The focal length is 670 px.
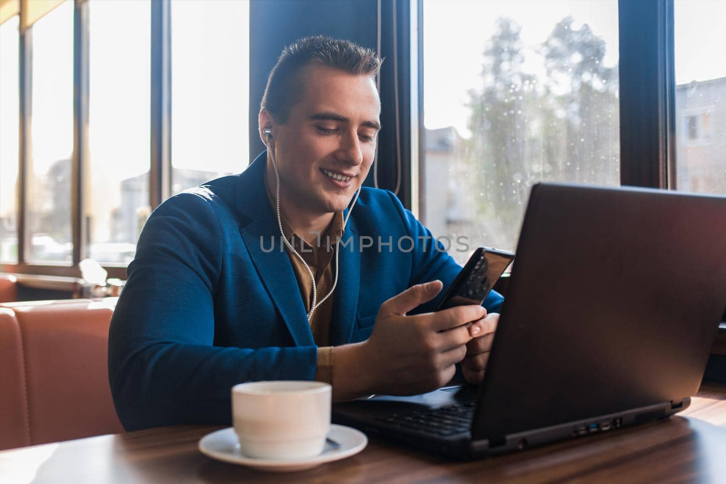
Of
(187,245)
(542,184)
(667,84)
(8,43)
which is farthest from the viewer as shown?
(8,43)

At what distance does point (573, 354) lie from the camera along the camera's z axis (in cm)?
70

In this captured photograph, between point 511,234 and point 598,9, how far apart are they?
68cm

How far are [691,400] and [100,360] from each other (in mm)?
1228

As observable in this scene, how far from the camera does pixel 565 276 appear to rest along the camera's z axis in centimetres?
66

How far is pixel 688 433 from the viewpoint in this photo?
834mm

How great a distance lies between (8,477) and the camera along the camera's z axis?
2.13ft

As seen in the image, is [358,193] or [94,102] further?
[94,102]

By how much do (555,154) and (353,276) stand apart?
2.62 ft

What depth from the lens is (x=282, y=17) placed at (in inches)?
101

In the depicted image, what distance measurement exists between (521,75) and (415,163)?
500 millimetres

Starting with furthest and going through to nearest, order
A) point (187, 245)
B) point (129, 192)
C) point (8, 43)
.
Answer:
point (8, 43)
point (129, 192)
point (187, 245)

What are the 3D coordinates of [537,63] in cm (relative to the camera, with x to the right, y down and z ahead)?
(51, -53, 196)

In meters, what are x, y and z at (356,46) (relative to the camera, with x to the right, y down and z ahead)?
(-0.01, -0.47, 1.61)

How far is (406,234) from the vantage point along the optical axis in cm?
166

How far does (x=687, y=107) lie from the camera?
1618mm

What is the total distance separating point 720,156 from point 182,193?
123 centimetres

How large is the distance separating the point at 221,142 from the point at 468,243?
5.39ft

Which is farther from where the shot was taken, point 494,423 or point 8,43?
point 8,43

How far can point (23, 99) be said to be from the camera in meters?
5.29

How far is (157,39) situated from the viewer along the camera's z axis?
3672 millimetres

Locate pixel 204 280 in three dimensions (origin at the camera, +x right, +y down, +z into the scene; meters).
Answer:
(-0.29, 0.07, 1.21)

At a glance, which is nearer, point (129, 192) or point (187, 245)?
point (187, 245)
